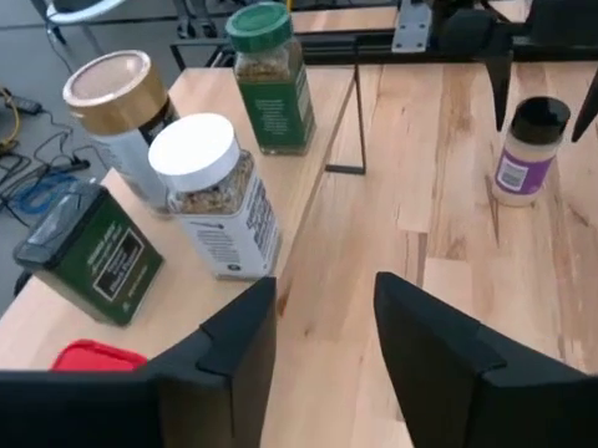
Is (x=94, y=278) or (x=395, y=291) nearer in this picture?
(x=395, y=291)

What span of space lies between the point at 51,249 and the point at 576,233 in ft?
1.507

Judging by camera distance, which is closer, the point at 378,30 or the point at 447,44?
the point at 447,44

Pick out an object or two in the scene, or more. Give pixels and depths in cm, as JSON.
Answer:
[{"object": "green-lidded jar", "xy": [268, 77], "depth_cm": 28.0}, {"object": "white-lidded jar", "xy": [214, 199], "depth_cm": 20.6}, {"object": "tan cylinder", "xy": [118, 112], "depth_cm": 23.9}]

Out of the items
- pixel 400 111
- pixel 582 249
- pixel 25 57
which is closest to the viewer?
pixel 582 249

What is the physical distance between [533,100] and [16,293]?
1889 mm

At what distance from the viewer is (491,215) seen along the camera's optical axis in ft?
1.449

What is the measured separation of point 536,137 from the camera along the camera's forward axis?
371mm

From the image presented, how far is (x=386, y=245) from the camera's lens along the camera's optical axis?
441mm

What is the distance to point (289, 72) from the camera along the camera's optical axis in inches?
10.98

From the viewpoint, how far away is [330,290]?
1.374 ft

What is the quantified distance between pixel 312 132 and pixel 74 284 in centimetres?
21.3

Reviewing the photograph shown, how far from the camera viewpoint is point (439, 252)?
1.396 feet

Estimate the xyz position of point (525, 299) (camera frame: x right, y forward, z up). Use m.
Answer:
(0.212, 0.380, -0.071)

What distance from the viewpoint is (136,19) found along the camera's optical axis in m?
2.980

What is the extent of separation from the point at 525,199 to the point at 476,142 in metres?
0.111

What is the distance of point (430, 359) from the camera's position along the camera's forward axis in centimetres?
7.3

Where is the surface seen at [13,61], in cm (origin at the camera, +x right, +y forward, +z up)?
(-216.5, 298.1, 123.0)
